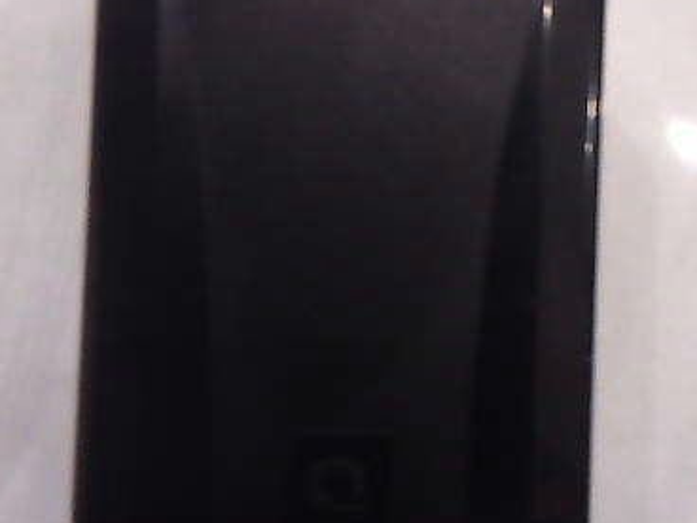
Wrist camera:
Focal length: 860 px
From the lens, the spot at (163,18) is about 7.4cm away.
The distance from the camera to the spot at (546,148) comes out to 7.4cm.
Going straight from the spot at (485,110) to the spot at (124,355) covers 3.7cm.
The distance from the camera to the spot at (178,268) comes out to 7.6cm.
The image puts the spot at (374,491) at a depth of 7.7cm.
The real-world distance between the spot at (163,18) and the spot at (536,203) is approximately 3.6cm.
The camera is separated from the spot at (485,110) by 7.3cm.
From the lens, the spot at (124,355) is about 7.6cm away.
